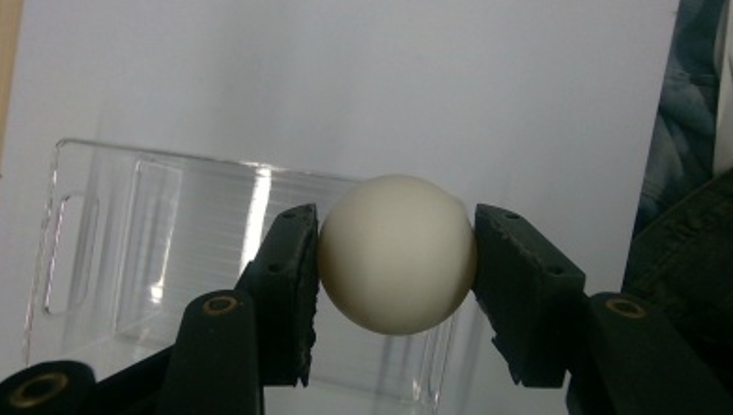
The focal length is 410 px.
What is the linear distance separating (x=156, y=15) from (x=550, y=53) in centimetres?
30.8

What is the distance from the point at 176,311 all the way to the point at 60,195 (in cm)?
14.1

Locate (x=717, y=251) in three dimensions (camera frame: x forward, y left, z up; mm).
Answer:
(373, -321, -40)

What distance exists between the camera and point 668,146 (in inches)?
14.59

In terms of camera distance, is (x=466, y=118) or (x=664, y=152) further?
(x=664, y=152)

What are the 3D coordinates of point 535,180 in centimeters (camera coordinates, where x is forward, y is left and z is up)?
(29.8, -12.4, 2.0)

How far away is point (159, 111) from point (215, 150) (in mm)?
58

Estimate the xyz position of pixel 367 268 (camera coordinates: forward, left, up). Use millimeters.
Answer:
(80, 0, -12)

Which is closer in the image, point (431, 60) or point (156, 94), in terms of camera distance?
point (431, 60)

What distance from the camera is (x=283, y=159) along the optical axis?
31.6cm

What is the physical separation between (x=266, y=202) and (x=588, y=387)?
0.933ft

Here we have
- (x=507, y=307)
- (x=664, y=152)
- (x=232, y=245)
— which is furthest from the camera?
(x=664, y=152)

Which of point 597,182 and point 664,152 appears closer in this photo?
point 597,182

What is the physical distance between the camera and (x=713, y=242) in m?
0.37

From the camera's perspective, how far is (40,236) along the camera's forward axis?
1.117 ft

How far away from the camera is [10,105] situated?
34.0 centimetres

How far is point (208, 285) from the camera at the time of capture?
32.5 centimetres

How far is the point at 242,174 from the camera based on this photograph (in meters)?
0.32

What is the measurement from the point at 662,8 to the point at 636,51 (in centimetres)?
3.3

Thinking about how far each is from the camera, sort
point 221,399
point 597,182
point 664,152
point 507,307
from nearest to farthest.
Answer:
1. point 221,399
2. point 507,307
3. point 597,182
4. point 664,152

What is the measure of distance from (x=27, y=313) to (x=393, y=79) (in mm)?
368

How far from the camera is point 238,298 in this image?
0.07m

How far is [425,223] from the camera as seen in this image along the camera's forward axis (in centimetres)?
8.2
